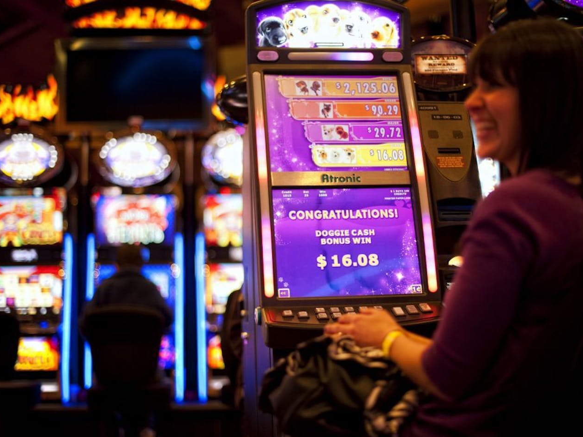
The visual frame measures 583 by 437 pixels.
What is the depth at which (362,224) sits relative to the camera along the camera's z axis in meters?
2.43

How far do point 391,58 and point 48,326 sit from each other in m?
4.33

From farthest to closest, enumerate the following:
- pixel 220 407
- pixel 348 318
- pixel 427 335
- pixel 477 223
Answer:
pixel 220 407 → pixel 427 335 → pixel 348 318 → pixel 477 223

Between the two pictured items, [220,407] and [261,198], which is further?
[220,407]

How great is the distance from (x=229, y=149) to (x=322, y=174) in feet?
13.0

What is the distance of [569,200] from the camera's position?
128 centimetres

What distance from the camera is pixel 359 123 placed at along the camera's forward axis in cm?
254

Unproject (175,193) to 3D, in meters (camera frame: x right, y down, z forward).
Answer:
(-1.01, -0.22, 6.40)

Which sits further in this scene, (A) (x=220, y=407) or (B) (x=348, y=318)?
(A) (x=220, y=407)

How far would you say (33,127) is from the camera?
6.40 metres

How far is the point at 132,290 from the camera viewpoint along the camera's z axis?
5.48 metres

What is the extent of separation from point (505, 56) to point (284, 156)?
1.19m

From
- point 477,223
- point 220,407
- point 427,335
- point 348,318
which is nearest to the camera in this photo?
point 477,223

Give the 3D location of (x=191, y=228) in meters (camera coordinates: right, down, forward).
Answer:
(-0.88, 0.08, 6.47)

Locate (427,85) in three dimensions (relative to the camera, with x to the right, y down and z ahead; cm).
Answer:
(54, -52, 290)

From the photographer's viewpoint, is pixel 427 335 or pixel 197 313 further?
pixel 197 313

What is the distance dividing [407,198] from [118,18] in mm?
5031

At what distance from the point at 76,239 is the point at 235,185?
1.43m

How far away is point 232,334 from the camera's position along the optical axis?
12.7 feet

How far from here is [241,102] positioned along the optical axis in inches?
122

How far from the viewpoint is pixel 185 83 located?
22.5 ft

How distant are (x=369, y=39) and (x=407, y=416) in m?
1.65

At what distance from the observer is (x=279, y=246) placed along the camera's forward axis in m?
2.34
